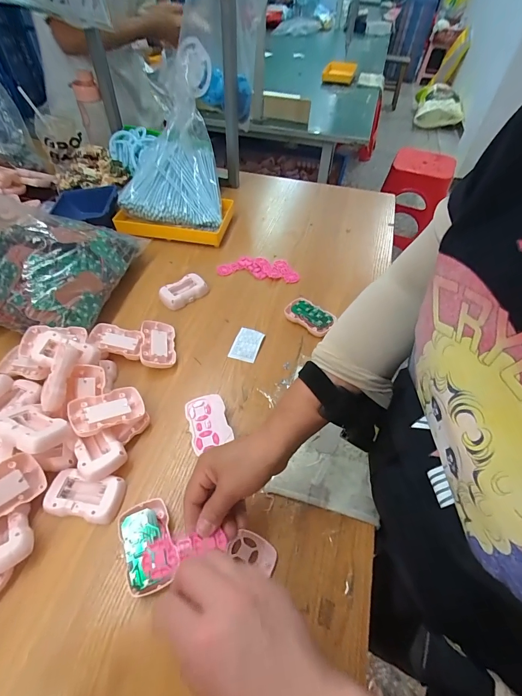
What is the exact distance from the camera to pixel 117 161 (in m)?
0.881

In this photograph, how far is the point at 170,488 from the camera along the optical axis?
43.7cm

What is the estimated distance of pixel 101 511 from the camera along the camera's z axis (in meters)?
0.400

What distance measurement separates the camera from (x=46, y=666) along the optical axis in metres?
0.325

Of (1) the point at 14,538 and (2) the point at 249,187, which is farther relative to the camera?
(2) the point at 249,187

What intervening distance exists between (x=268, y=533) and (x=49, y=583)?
25.1 cm

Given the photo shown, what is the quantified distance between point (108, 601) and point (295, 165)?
2569mm

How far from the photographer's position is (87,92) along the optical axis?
33.81 inches

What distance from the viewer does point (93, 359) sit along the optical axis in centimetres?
50.4

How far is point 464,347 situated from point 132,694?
0.420m

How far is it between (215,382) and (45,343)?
0.261m

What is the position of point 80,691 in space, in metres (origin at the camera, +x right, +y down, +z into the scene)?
(-0.170, 0.324, 0.313)

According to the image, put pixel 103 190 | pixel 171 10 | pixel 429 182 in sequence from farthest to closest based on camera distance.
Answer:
pixel 429 182, pixel 171 10, pixel 103 190

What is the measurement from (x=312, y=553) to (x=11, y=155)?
124.1 centimetres

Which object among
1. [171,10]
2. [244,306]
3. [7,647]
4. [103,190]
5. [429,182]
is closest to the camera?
[7,647]

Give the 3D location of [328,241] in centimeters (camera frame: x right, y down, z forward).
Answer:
(17.0, -26.6, 82.9)

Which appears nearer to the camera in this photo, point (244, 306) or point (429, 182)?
point (244, 306)

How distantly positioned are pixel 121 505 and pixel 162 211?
2.199 ft

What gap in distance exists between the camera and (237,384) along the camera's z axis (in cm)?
54.4

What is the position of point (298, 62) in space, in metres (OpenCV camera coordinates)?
(0.242, -1.849, 2.149)

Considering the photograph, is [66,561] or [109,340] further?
[109,340]

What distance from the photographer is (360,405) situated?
364 mm

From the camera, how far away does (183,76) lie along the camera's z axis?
0.818 metres
